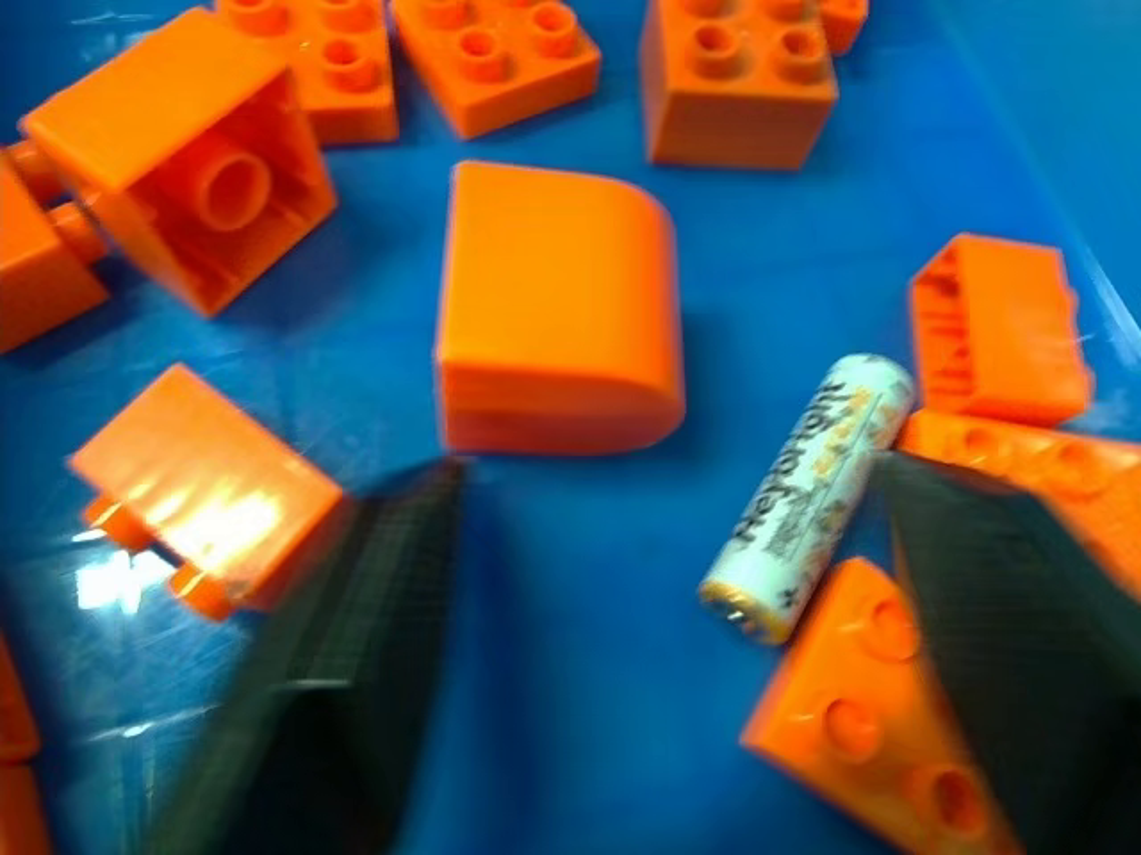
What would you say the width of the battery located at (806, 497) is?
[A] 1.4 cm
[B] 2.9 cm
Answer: [A] 1.4 cm
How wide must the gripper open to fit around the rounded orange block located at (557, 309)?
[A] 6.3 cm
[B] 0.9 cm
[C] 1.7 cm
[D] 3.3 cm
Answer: [D] 3.3 cm
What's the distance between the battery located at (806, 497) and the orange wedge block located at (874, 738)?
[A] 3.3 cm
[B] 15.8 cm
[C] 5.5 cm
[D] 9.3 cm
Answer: [A] 3.3 cm
